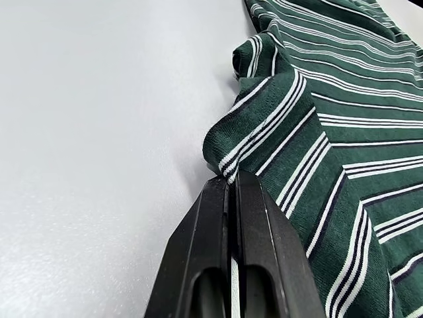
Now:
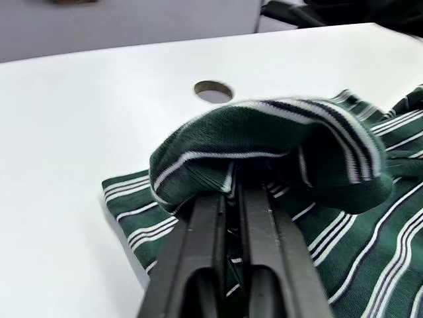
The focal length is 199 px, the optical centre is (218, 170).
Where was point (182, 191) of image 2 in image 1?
moved
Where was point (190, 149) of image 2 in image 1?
moved
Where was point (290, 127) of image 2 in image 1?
moved
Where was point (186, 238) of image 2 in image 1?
on the gripper
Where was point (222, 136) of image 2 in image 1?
moved
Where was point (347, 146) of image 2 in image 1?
moved
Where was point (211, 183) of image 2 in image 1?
moved
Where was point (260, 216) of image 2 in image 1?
on the gripper
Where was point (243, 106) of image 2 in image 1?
moved
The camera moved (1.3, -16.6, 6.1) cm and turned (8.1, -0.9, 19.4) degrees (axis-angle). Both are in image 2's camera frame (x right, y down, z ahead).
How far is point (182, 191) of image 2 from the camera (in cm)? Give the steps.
Same point in image 1: it moved, so can't triangulate
Depth ≈ 7.3 cm
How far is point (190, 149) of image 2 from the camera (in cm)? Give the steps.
Same point in image 1: it moved, so can't triangulate
Depth ≈ 7.0 cm
